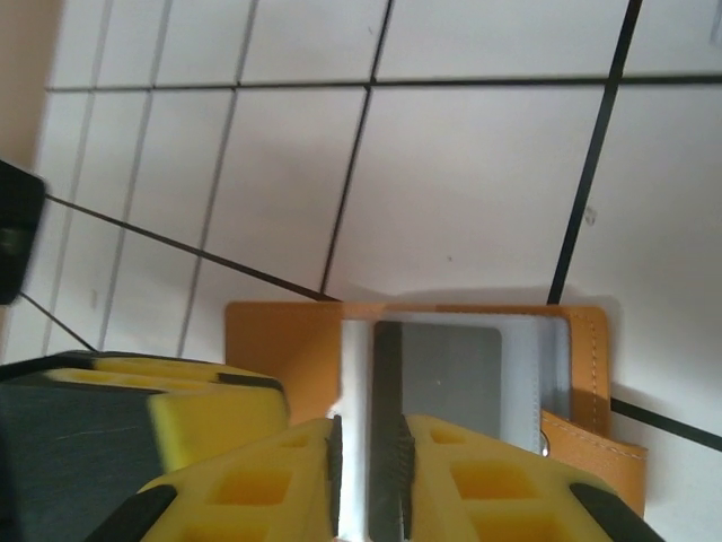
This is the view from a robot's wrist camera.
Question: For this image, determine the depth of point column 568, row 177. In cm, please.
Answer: It's about 14.9 centimetres away.

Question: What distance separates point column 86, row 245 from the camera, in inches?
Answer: I'd say 14.2 inches.

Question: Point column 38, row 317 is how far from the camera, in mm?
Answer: Close to 407 millimetres.

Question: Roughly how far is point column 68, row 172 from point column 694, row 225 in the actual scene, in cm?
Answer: Around 45.0 centimetres.

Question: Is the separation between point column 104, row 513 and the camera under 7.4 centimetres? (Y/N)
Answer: N.

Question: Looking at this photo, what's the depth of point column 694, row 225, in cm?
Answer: Roughly 12.8 centimetres.

